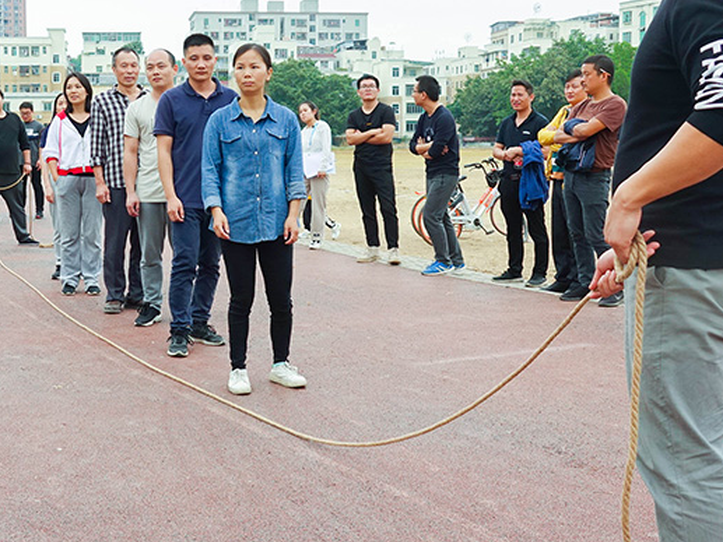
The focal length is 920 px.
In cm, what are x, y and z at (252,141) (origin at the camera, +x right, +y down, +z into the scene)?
(-67, -79, 558)

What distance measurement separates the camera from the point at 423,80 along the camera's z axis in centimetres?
1111

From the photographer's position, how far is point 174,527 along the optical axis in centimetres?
355

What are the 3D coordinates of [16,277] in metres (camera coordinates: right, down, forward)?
(-3.83, 0.08, 9.80)

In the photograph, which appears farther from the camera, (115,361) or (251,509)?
(115,361)

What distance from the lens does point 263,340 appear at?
7091 millimetres

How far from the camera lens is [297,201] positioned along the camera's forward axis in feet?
18.5

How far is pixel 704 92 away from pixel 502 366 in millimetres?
4199

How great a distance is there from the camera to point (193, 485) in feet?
13.1

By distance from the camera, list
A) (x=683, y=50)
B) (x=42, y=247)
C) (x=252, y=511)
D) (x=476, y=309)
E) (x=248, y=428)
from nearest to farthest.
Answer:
(x=683, y=50) → (x=252, y=511) → (x=248, y=428) → (x=476, y=309) → (x=42, y=247)

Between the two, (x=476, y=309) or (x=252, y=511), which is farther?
(x=476, y=309)

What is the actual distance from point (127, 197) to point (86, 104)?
2.99m

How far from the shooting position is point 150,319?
7537 mm

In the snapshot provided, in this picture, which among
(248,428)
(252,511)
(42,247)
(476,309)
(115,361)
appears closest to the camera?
(252,511)

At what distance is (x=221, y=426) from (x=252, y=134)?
1.82 metres

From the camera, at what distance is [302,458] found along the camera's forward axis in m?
4.42

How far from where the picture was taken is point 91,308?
8243 millimetres

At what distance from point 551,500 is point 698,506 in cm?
140

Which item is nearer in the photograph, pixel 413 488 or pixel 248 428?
pixel 413 488

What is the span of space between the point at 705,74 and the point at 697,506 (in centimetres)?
116

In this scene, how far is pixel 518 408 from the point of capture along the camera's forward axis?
17.8 feet

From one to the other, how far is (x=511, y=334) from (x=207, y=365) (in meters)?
2.61

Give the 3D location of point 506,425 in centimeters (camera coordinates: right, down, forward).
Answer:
(75, 81, 508)
